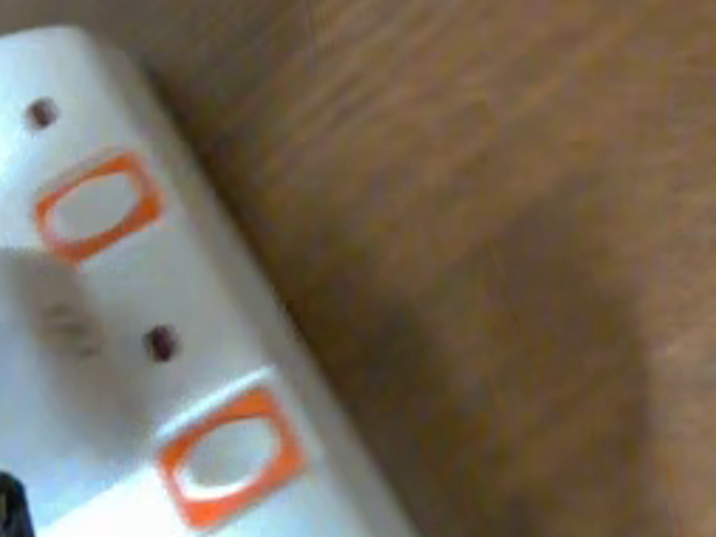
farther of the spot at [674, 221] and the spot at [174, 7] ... The spot at [174, 7].
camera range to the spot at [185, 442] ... 16.3 cm.
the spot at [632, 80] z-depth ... 16.4 cm.
